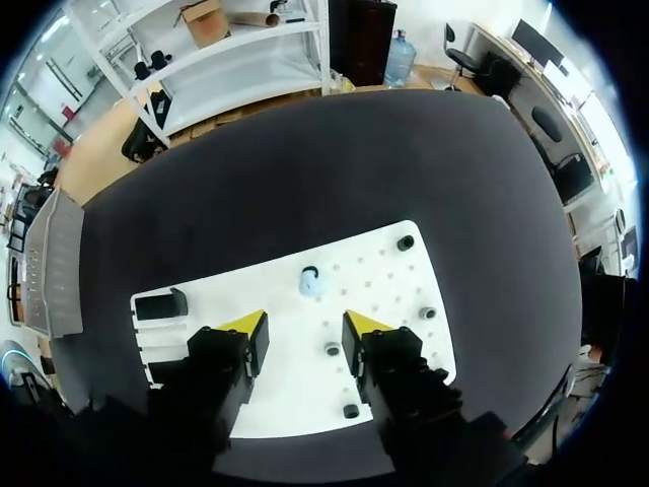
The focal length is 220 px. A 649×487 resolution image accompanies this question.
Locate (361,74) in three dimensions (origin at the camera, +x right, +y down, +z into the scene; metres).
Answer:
(0.338, -1.099, 1.122)

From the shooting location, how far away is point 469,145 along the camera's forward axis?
205 mm

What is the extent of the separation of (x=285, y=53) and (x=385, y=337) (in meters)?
1.85

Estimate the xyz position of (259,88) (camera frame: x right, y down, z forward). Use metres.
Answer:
(-0.327, -0.920, 1.076)

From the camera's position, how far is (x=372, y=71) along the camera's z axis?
1.10 metres

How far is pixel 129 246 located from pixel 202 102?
54.20 inches

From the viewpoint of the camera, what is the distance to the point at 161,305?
14.3 centimetres

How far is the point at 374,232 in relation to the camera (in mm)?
173

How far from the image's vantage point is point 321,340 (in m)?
0.15

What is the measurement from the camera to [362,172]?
19.6 centimetres

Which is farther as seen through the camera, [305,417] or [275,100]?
[275,100]

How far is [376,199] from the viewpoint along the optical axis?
18.7cm

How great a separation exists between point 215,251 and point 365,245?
0.429 ft

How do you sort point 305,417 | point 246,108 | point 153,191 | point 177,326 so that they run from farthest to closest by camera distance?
point 246,108 → point 153,191 → point 177,326 → point 305,417

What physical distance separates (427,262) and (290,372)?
5.71 inches

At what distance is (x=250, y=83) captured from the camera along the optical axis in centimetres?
109.8

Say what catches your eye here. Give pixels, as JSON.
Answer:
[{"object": "light-blue earbud", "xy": [308, 282]}]

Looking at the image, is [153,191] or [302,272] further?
[153,191]
